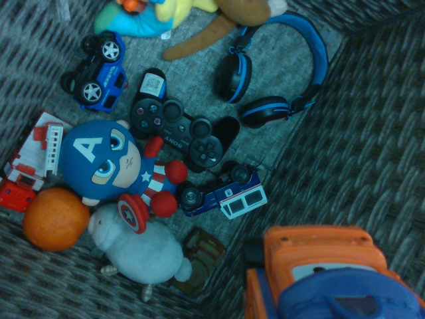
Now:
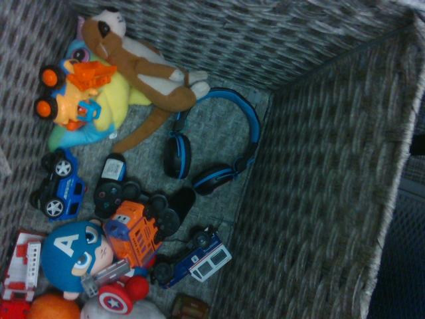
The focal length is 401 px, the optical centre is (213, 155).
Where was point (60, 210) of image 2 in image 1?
[97, 97]
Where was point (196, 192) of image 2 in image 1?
[242, 124]
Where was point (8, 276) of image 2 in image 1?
[18, 156]
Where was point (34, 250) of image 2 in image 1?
[55, 133]
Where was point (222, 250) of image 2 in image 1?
[259, 191]
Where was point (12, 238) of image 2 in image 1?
[32, 118]
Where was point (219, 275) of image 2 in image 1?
[243, 220]
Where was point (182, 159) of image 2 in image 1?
[242, 78]
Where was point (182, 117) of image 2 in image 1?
[248, 33]
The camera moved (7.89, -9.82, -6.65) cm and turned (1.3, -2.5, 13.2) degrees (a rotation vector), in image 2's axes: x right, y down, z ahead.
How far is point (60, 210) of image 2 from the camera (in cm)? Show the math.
In image 1: (97, 97)
Lens distortion: small
Without the rotation = (97, 97) rotated by (-1.3, 2.5, -13.2) degrees = (107, 132)
Disparity in y = 132 - 210 = -78 px
Pixels from centre = 132 - 155 = -23 px
Depth = (focal length * move down - pixels from centre * move ahead) / disparity = (401 * (-9.82) - (-23) * (-6.65)) / (-78) = (-3937.82 - 152.95) / (-78) = -4090.77 / (-78) = 52.4 cm
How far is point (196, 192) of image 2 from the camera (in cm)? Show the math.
In image 1: (242, 124)
Lens distortion: small
Without the rotation = (242, 124) rotated by (-1.3, 2.5, -13.2) degrees = (253, 125)
Disparity in y = 125 - 192 = -67 px
Pixels from centre = 125 - 155 = -30 px
Depth = (focal length * move down - pixels from centre * move ahead) / disparity = (401 * (-9.82) - (-30) * (-6.65)) / (-67) = (-3937.82 - 199.5) / (-67) = -4137.32 / (-67) = 61.8 cm
